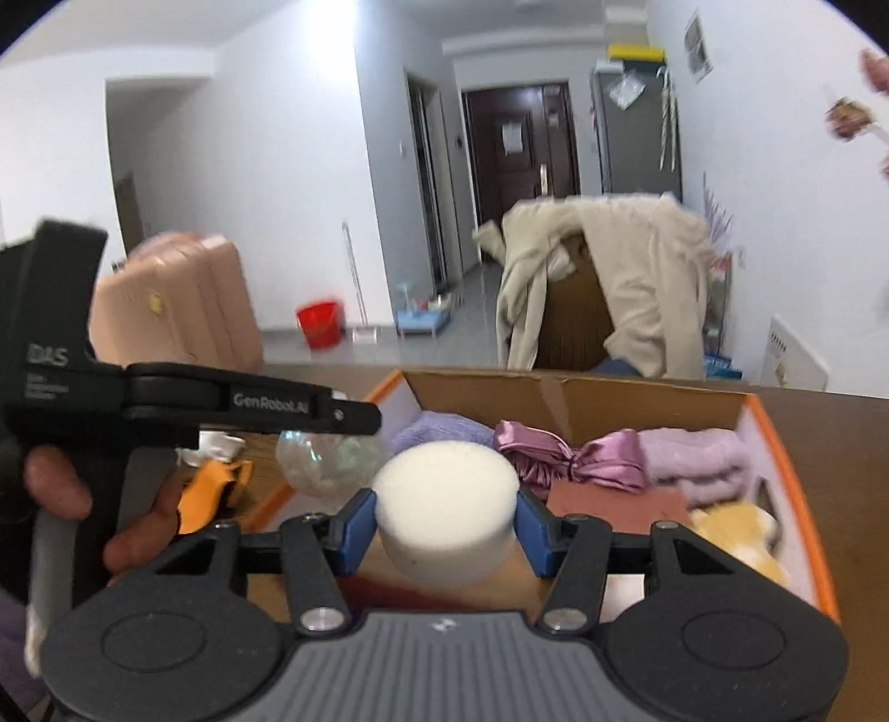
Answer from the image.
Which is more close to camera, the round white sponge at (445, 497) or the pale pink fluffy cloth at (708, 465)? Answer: the round white sponge
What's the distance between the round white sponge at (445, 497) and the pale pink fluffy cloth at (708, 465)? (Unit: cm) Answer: 24.1cm
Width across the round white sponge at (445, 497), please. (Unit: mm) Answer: 43mm
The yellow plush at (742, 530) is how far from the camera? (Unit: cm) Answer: 18.9cm
